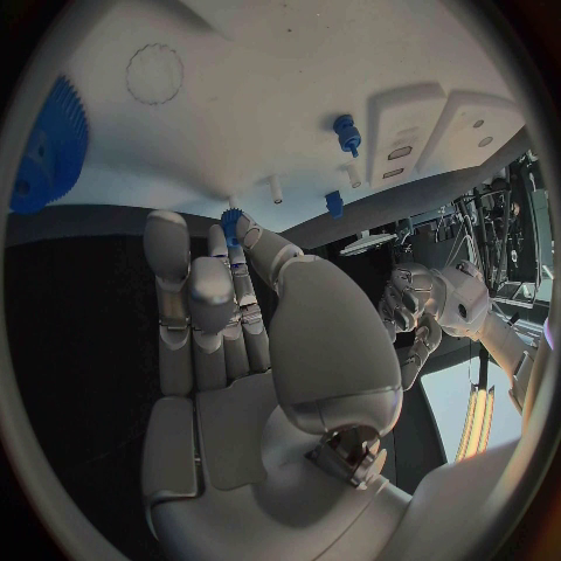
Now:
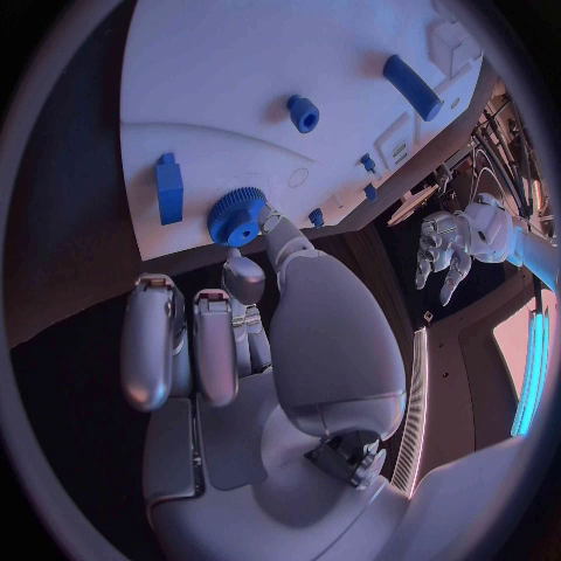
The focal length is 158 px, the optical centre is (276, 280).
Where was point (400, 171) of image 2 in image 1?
[376, 197]
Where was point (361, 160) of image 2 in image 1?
[337, 121]
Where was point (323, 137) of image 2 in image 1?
out of view
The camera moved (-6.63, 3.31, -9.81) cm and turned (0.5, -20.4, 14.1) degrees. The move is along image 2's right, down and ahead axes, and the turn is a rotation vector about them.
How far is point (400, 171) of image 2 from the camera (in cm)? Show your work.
In image 1: (376, 197)
Lens distortion: too large to triangulate
Estimated depth ≈ 25.5 cm
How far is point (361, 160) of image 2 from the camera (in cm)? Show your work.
In image 1: (337, 121)
Lens distortion: too large to triangulate
Estimated depth ≈ 16.1 cm
